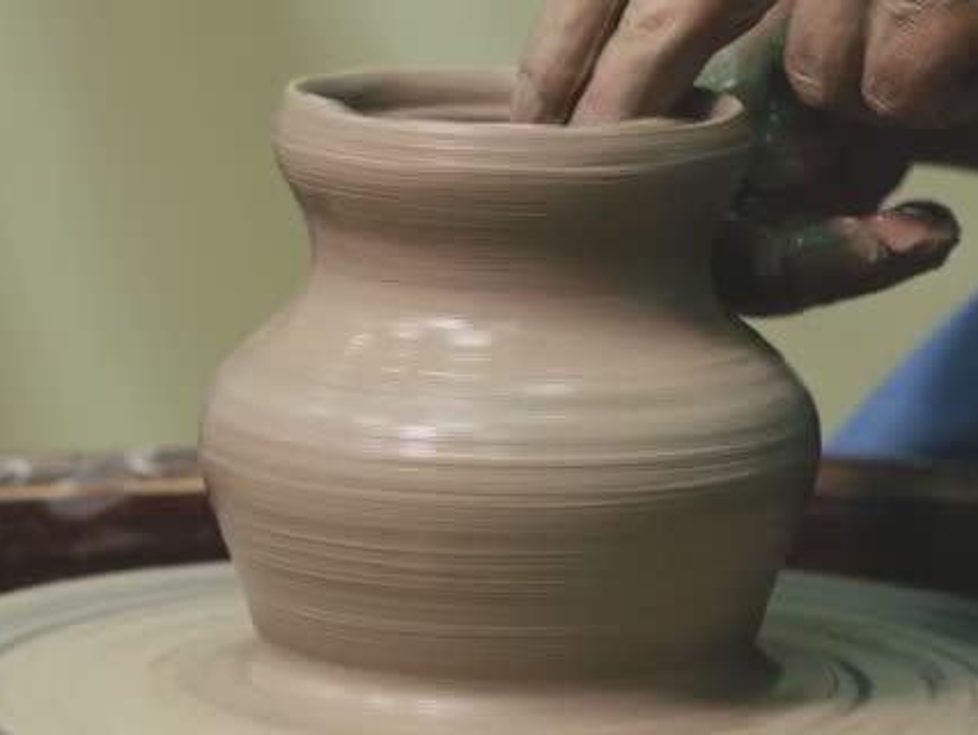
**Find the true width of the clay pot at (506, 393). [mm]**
157

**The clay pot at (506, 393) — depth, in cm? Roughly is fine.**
96

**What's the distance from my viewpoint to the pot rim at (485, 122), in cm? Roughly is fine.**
102

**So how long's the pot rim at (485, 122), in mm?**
119

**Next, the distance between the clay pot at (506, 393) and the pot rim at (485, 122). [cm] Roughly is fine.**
10

